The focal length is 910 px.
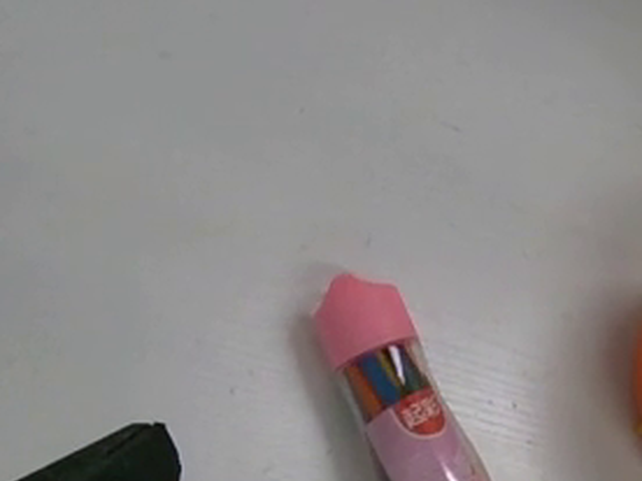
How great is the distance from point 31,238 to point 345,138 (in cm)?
15.7

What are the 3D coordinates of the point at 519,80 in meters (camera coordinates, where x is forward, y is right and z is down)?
(0.526, 0.115, -0.092)

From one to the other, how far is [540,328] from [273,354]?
0.465 feet

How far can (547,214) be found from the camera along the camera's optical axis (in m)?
0.494

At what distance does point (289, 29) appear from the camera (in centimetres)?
49.7

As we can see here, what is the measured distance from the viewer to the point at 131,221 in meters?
0.434

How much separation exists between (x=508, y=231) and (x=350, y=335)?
0.125 meters

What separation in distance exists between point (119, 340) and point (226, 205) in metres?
0.082

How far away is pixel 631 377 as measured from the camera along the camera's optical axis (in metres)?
0.467

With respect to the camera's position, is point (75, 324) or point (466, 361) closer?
point (75, 324)

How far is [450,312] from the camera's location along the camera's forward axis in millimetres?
455

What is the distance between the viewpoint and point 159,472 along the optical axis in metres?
0.147

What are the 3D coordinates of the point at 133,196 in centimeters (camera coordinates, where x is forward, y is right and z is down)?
(43.9, -8.3, -1.9)

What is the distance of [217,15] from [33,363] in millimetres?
200

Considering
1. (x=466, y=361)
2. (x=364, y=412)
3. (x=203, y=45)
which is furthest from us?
(x=203, y=45)

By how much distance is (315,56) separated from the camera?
49.5cm

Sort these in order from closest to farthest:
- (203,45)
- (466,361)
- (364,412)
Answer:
(364,412), (466,361), (203,45)

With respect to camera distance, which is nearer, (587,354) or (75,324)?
(75,324)

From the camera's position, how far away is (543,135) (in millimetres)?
514

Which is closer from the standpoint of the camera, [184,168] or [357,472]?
[357,472]

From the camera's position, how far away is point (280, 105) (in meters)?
0.478

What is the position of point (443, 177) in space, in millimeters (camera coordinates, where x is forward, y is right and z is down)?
(486, 65, -33)

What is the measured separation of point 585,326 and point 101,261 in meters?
0.243
